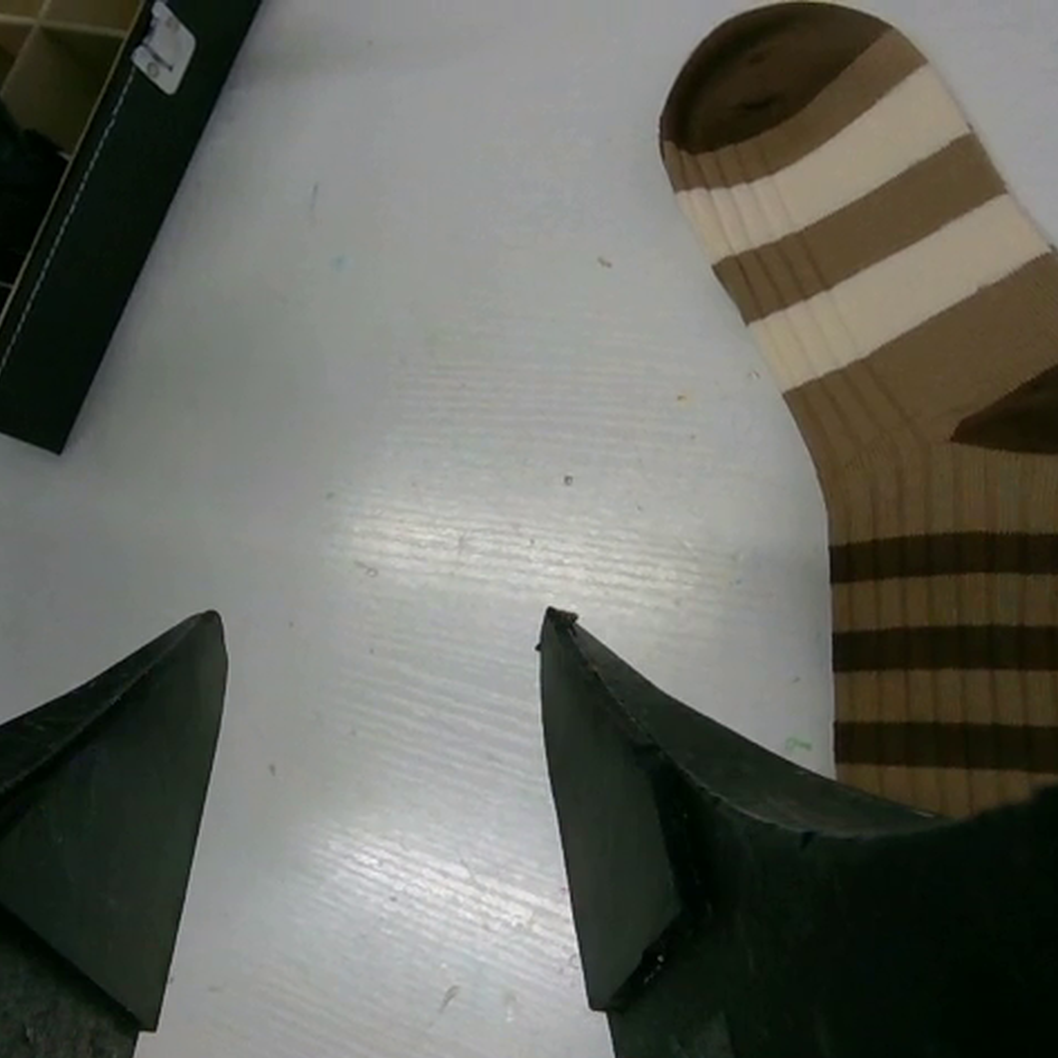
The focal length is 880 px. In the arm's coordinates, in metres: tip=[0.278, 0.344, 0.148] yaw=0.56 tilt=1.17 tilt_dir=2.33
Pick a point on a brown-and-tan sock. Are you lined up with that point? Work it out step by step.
Brown-and-tan sock: pixel (931, 336)
Going straight down, the gripper lands at: (592, 691)
Error right in the picture ≈ 0.102 m
Error up in the picture ≈ 0.093 m
Picture right, in the arm's axes = (cos(yaw), sin(yaw)) = (cos(0.56), sin(0.56)) = (0.847, 0.531)
Picture up, in the arm's axes = (-sin(yaw), cos(yaw)) = (-0.531, 0.847)
Move = error right × picture right + error up × picture up = 0.102 × (0.847, 0.531) + 0.093 × (-0.531, 0.847) = (0.037, 0.133) m
Target = tip + move = (0.278, 0.344) + (0.037, 0.133) = (0.315, 0.477) m
Length of the move = √(0.037² + 0.133²) = 0.138 m
Lined up (within 0.02 m)? 0.138 ≥ 0.02, so no
